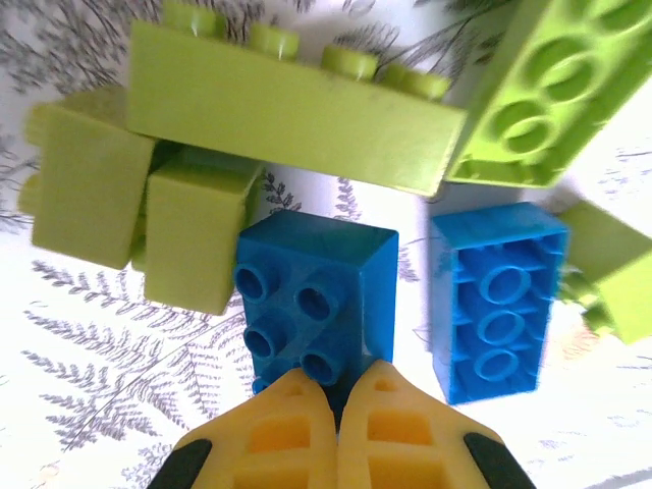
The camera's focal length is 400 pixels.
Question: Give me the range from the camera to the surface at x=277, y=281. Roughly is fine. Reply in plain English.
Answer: 9 centimetres.

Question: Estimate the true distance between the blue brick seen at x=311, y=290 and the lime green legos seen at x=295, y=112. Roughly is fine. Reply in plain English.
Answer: 4 centimetres

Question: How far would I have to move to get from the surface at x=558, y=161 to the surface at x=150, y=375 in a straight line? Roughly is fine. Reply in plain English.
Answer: About 15 centimetres apart.

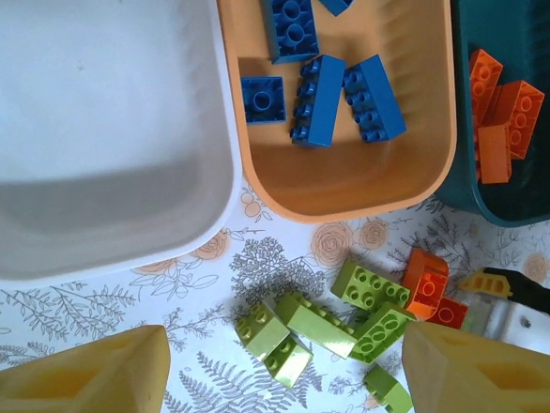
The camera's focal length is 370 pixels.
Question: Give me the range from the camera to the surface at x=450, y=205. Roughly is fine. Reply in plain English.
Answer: 34 centimetres.

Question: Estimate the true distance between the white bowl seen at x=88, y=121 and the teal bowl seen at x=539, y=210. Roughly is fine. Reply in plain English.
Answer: 37 centimetres

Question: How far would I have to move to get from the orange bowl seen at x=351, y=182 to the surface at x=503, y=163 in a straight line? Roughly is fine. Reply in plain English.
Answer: About 12 centimetres apart.

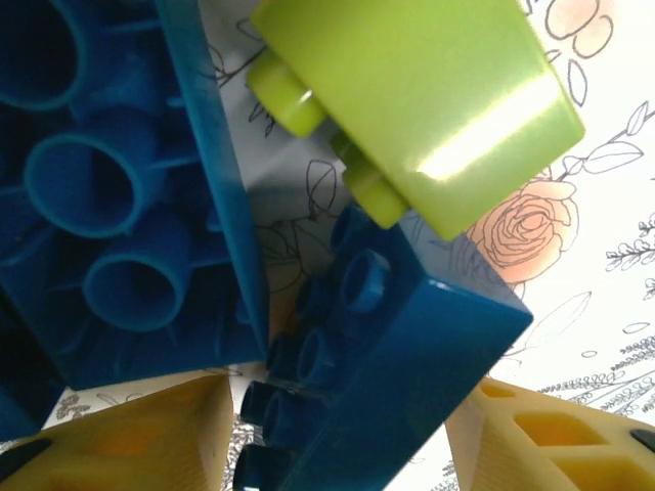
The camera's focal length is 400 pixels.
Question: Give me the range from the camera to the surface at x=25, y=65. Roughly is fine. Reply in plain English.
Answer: 4 centimetres.

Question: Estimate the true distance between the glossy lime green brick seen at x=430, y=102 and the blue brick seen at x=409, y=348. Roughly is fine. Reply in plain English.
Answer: 3 centimetres

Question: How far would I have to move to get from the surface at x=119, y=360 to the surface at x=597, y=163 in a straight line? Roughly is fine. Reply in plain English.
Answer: About 9 centimetres apart.

